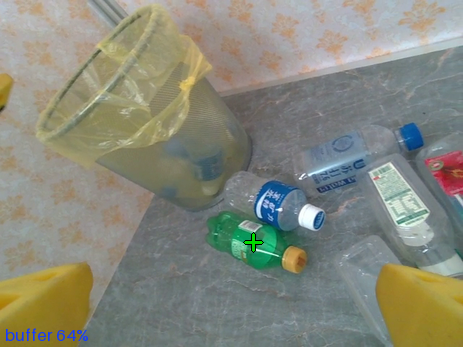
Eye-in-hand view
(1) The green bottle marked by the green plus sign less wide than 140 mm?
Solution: yes
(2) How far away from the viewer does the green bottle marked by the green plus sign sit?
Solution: Somewhere near 367 mm.
